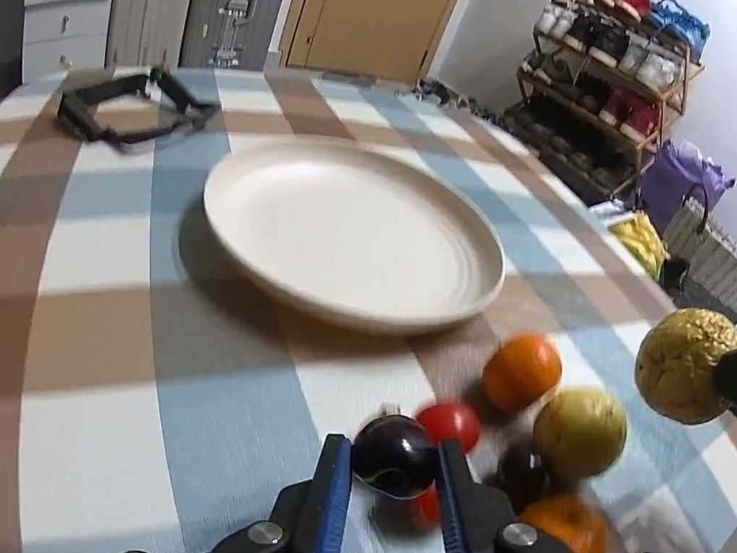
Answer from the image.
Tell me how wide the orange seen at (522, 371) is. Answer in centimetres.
4.2 centimetres, roughly.

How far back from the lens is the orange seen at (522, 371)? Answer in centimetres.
The depth is 20.7 centimetres.

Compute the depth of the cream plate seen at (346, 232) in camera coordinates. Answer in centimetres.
Maybe 28.9 centimetres.

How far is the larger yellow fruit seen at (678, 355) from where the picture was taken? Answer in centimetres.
About 16.1 centimetres.

